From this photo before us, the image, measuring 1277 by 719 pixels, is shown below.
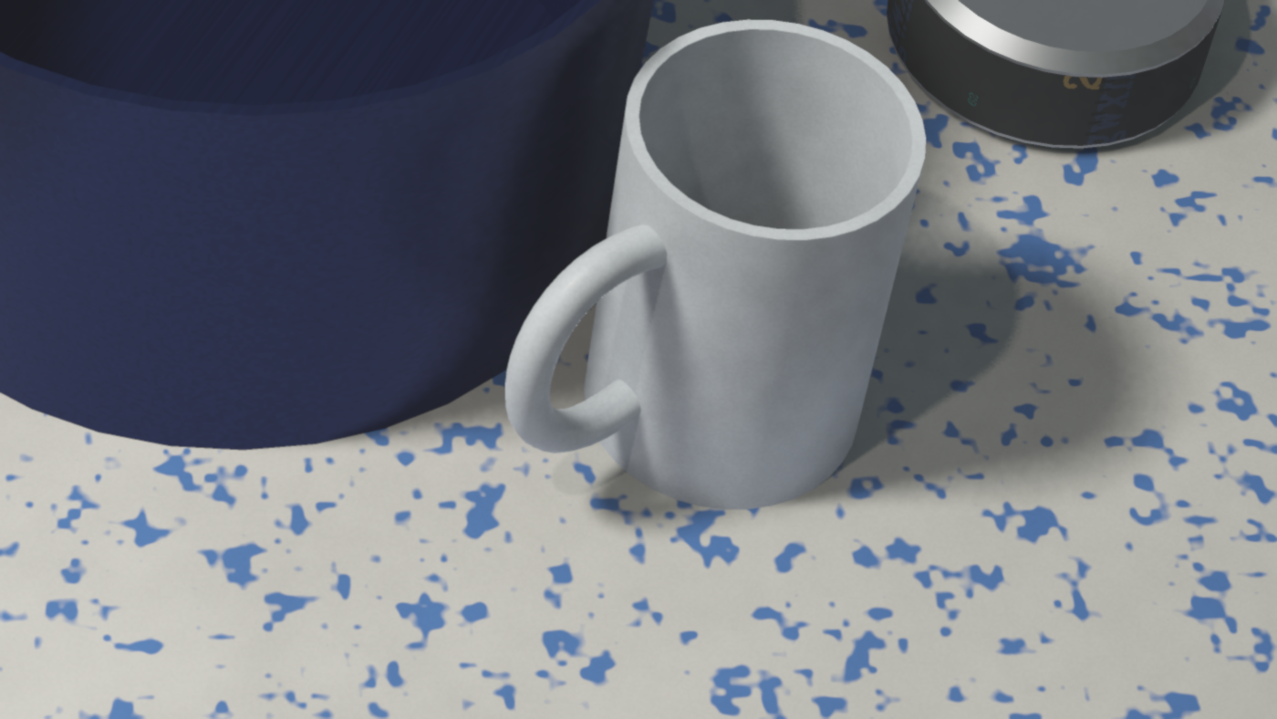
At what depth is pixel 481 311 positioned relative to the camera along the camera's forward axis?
31.09 inches

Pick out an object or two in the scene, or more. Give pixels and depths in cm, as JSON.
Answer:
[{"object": "mug", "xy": [720, 301], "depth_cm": 74.4}]

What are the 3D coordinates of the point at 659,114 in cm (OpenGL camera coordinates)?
(0.5, 5.5, -77.1)

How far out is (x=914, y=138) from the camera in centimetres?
75.0

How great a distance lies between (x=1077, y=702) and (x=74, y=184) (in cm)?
25.2

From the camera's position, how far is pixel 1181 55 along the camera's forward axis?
2.851 feet

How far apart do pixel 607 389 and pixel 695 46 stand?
3.21 inches

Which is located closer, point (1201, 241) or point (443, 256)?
point (443, 256)

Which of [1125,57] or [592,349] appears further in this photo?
[1125,57]

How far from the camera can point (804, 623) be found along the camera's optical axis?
780mm

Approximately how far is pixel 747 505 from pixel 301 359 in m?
0.11

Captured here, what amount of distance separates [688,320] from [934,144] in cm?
15.2

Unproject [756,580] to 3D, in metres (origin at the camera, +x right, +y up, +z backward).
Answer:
(0.027, -0.051, -0.786)

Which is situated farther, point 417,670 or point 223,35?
point 223,35

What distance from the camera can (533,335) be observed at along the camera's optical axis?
28.96 inches

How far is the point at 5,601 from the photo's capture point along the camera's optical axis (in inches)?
29.92

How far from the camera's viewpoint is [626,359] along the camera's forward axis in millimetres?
778

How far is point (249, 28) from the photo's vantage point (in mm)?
877
